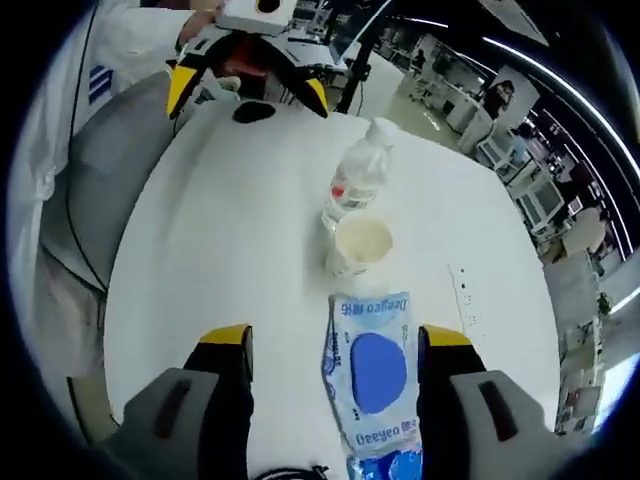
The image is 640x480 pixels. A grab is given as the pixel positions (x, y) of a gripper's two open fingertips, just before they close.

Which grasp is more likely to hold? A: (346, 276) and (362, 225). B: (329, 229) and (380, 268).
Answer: B

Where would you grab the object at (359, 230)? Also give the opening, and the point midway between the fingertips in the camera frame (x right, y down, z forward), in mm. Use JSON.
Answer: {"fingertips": [[327, 227], [382, 270]], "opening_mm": 87, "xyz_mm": [30, 18, 255]}

